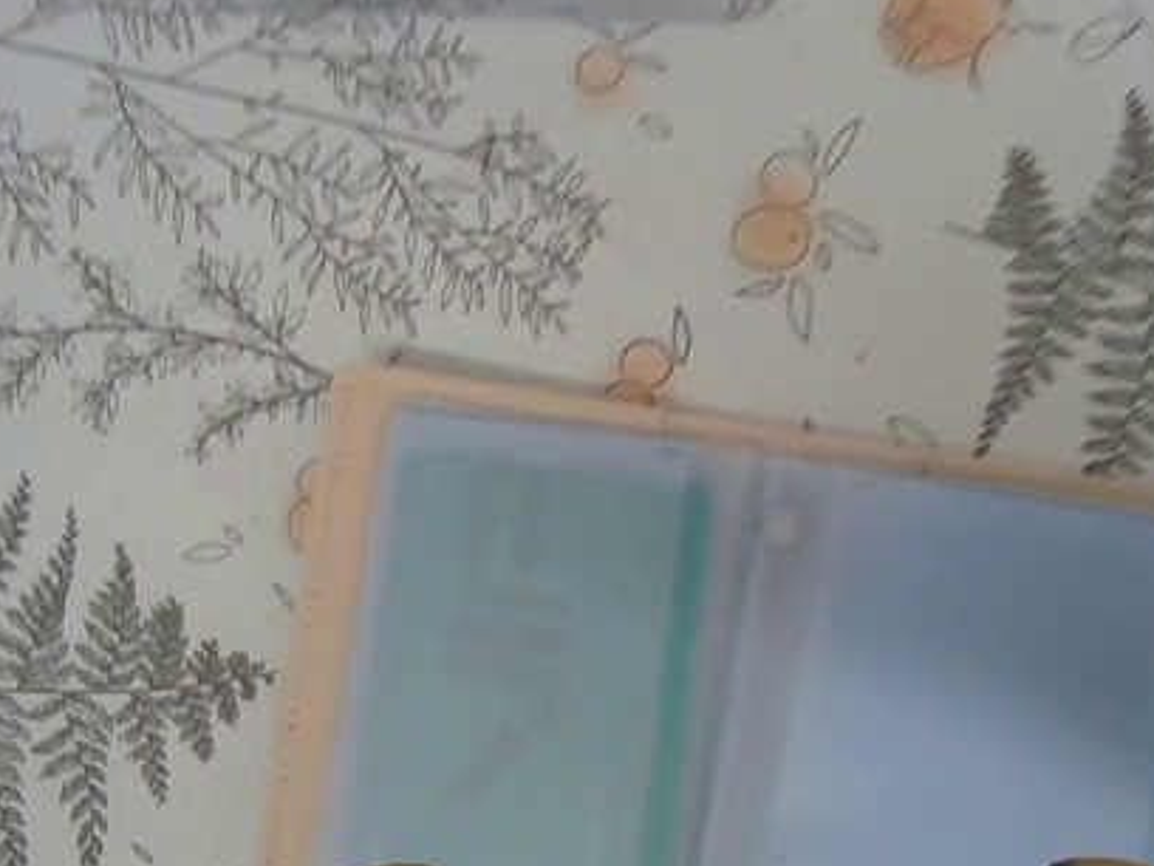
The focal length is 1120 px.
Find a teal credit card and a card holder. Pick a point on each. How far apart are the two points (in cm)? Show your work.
Teal credit card: at (519, 691), depth ≈ 18.3 cm
Card holder: at (745, 714), depth ≈ 17.6 cm
Offset in the image plane ≈ 3.7 cm
Depth offset = 18.3 − 17.6 = 0.7 cm
Straight-line distance = √(offset in the image plane² + depth offset²) = √(3.7² + 0.7²) = 3.8 cm
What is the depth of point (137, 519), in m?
0.207
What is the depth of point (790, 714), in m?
0.175
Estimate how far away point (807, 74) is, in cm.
18.4
